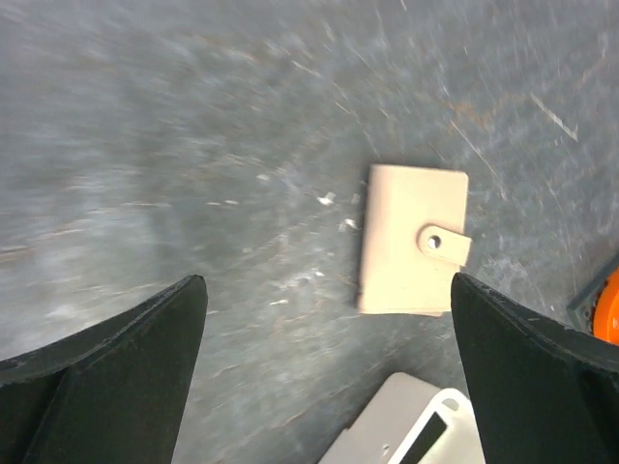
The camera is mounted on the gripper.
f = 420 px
[request] Depth ordering question: the spot at pixel (521, 410) in front of the spot at pixel (418, 43) relative to the camera?
(a) Yes (b) No
[reply] (a)
[request] Depth ordering question: the spot at pixel (504, 340) in front of the spot at pixel (241, 200) relative to the camera?
(a) No (b) Yes
[reply] (b)
[request] Depth ordering question: the spot at pixel (188, 420) in front of the spot at pixel (467, 77) relative to the camera?
(a) No (b) Yes
[reply] (b)
[request] Let me know the depth of the spot at pixel (84, 219).
(a) 0.118 metres (b) 0.243 metres
[reply] (b)
[request] how far away is the spot at pixel (467, 77) from the spot at pixel (504, 340)
(a) 0.116 metres (b) 0.279 metres (c) 0.180 metres (d) 0.075 metres
[reply] (b)
[request] What's the as-the-crow-flies distance from the spot at pixel (188, 420) to the spot at pixel (241, 200)?
(a) 0.076 metres (b) 0.145 metres
[reply] (b)
